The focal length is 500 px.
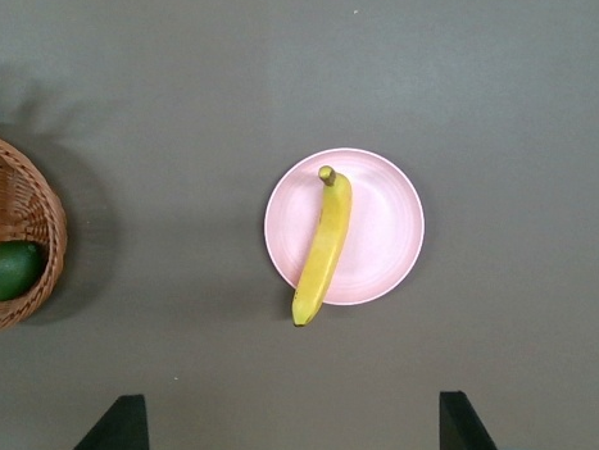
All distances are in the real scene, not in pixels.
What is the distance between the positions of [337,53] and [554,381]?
0.52 metres

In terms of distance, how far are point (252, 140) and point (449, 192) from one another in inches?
10.14

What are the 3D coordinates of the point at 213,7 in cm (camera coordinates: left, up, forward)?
(10.2, 26.1, 59.6)

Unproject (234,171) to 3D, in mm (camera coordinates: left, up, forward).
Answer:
(81, 68, 628)

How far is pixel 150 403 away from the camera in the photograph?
2.242 feet

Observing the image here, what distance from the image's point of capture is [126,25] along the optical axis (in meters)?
0.60

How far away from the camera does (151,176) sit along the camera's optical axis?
0.63 m

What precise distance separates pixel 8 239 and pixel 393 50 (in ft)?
1.74

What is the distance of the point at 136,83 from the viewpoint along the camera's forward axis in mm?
614

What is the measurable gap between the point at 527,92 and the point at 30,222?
0.64 metres

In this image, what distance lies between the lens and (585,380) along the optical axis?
25.81 inches

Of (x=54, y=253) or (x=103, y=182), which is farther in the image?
(x=103, y=182)

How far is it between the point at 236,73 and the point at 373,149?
19.2 cm

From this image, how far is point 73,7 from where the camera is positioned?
60.2cm

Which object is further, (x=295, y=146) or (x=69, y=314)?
(x=69, y=314)

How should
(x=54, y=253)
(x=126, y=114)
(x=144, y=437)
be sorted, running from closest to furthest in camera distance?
(x=144, y=437) → (x=54, y=253) → (x=126, y=114)

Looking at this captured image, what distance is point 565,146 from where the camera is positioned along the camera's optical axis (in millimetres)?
606

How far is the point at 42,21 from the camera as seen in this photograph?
1.989 feet

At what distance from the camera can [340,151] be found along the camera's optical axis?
60.5 cm

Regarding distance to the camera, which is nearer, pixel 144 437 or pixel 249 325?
pixel 144 437

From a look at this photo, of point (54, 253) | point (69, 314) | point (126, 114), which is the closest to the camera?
point (54, 253)

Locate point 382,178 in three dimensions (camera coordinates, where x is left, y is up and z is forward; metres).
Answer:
(-0.104, 0.057, 0.612)

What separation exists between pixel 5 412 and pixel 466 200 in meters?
0.68
